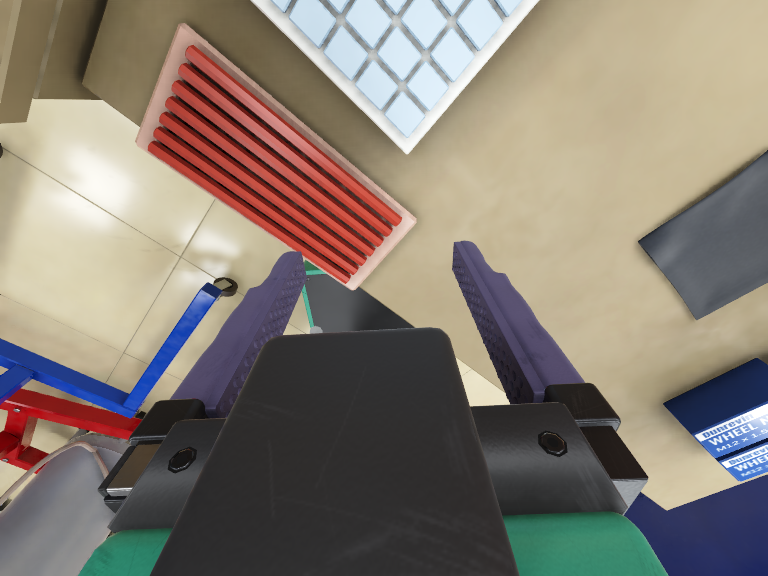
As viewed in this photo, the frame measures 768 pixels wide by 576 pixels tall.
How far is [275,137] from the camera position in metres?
0.246

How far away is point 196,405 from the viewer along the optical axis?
7.7 centimetres

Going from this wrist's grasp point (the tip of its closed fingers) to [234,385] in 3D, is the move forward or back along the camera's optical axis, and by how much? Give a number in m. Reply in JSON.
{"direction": "back", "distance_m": 0.079}

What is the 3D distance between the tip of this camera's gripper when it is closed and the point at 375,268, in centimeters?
15.7

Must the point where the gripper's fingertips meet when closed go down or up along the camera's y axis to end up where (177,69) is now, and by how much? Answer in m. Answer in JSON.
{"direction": "up", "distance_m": 0.148}

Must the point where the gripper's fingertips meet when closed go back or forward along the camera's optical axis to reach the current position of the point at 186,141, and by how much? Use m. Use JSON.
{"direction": "forward", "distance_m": 0.079}

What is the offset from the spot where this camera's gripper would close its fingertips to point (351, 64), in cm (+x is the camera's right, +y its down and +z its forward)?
(-1.8, -12.9, 2.9)

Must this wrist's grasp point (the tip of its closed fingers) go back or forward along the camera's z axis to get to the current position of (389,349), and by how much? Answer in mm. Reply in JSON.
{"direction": "back", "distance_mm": 121}

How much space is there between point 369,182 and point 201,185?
14.5 cm

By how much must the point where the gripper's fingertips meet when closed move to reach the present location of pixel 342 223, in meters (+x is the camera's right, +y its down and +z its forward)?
(-0.036, -0.046, 0.123)

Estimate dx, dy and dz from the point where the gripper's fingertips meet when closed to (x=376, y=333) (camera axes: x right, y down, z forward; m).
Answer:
(0.002, 0.023, -0.118)

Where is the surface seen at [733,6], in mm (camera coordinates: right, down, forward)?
(249, -201, 218)

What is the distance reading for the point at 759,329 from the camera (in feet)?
1.216

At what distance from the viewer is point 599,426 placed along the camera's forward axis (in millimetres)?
68

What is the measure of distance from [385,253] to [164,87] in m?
0.220

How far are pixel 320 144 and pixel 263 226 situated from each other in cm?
9.0

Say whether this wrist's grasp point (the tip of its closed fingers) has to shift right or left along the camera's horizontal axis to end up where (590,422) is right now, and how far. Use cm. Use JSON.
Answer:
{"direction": "right", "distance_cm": 4.9}

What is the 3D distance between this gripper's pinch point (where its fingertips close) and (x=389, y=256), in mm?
151

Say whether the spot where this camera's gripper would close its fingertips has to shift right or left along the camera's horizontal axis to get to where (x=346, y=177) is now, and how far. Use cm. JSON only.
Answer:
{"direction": "left", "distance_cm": 2.9}

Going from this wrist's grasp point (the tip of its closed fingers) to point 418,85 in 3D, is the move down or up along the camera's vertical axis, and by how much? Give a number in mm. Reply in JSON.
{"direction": "up", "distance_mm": 119}
